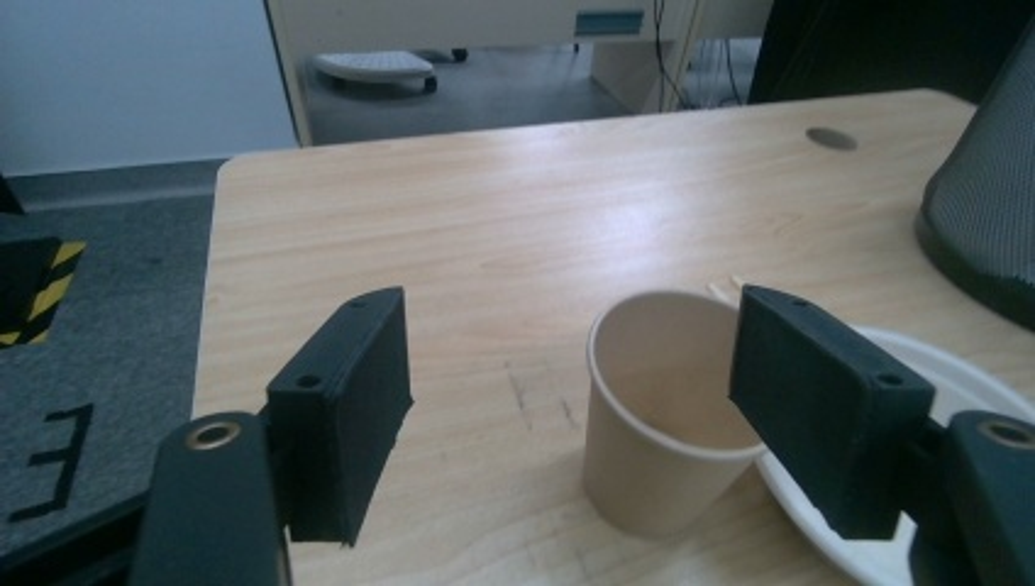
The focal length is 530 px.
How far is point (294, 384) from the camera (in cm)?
6.8
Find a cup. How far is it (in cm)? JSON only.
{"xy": [674, 445], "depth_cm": 15.5}
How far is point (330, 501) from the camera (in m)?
0.070
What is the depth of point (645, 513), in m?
0.198
